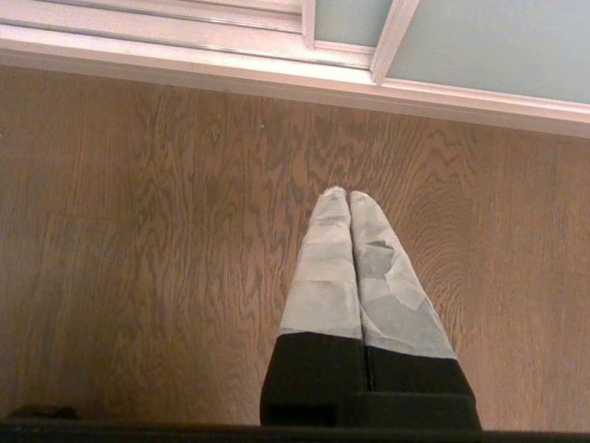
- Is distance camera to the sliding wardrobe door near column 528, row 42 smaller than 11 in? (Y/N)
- N
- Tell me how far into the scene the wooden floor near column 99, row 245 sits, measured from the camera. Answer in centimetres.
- Roughly 63 cm from the viewpoint.
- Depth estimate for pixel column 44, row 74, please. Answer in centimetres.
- It's about 65 cm away.
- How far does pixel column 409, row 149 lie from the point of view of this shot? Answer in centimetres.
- Roughly 66 cm from the viewpoint.
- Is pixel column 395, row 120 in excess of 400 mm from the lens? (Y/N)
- Y
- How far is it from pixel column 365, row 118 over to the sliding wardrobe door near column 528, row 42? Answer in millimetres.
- 267 mm or so.
